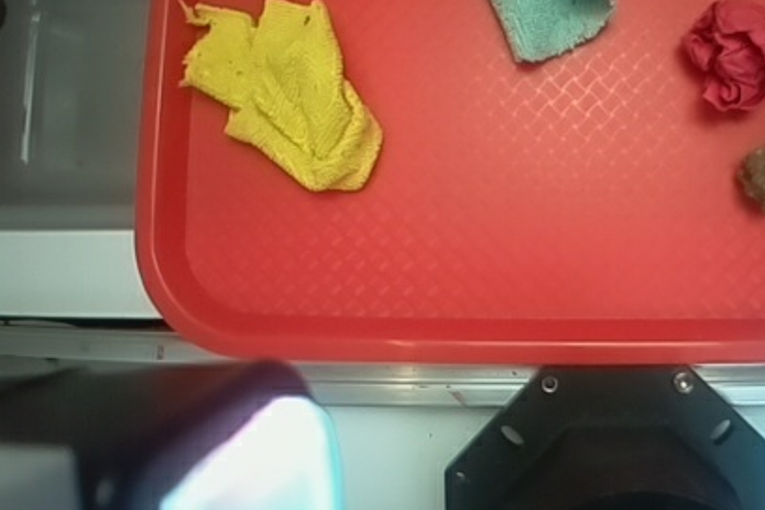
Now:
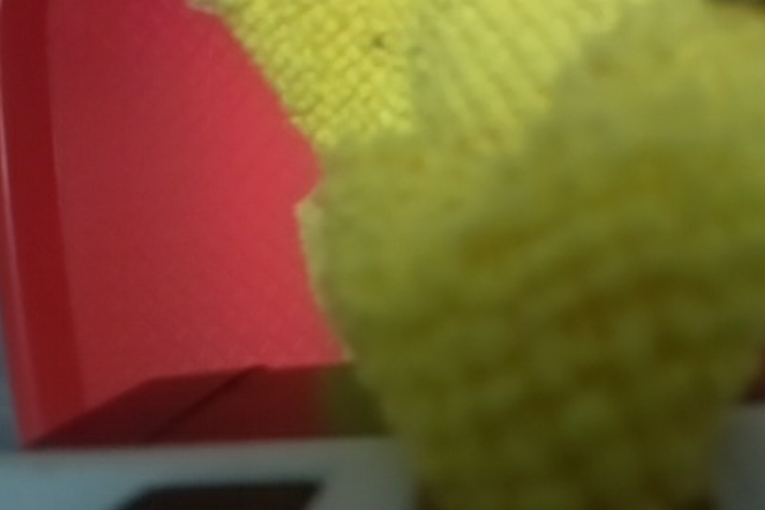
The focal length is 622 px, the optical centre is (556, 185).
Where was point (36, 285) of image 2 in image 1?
[178, 30]
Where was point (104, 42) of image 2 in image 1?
out of view
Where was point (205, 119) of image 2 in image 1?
out of view
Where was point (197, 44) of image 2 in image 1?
out of view
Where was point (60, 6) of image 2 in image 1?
out of view
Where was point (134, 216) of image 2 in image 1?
out of view
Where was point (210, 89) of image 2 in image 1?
out of view
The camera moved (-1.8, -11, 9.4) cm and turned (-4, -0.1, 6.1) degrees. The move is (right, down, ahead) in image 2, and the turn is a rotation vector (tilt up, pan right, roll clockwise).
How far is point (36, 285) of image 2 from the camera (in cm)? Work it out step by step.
Match in image 1: (178, 30)
Lens distortion: too large to triangulate
Depth by eye ~ 19.4 cm
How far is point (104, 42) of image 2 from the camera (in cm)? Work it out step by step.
Match in image 1: out of view, so can't triangulate
Depth by eye ~ 20.1 cm
